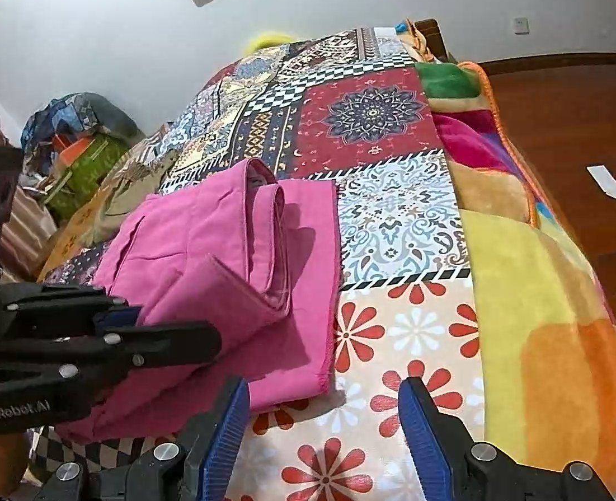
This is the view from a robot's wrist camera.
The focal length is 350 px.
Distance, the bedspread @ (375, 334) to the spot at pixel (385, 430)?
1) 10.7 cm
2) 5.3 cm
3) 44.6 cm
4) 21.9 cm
2
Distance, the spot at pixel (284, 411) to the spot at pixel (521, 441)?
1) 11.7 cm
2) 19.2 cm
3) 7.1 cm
1
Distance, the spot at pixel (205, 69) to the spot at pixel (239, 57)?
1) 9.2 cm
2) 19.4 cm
2
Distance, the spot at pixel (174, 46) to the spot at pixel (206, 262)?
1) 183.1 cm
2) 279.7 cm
1
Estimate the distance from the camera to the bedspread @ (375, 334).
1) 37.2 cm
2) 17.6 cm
2
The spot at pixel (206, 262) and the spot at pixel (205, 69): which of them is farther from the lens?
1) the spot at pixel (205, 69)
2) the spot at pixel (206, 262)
1
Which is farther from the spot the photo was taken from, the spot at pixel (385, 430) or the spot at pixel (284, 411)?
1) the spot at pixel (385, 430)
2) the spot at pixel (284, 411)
2
